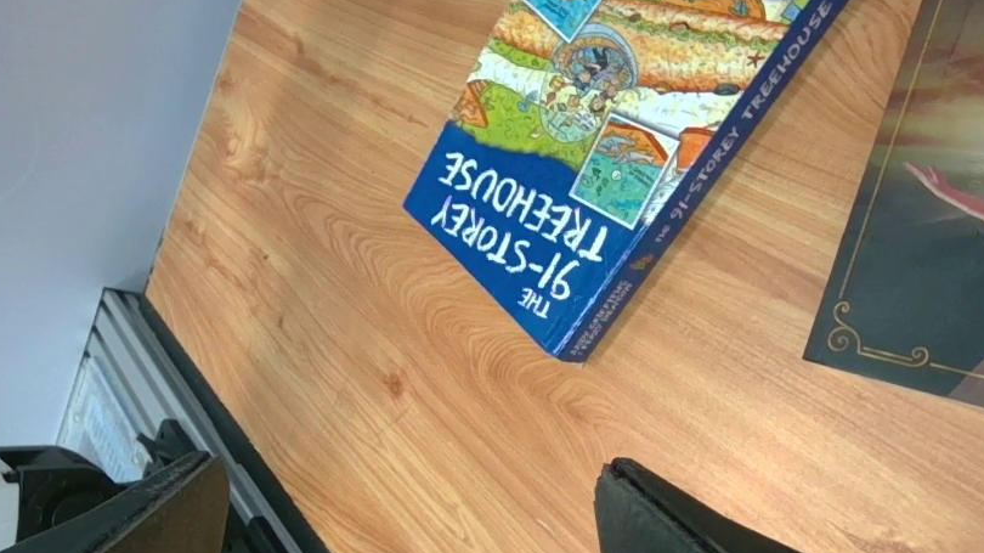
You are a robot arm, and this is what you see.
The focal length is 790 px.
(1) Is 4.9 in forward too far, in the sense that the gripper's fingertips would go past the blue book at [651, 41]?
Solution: no
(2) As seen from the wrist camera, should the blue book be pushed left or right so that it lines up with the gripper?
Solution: left
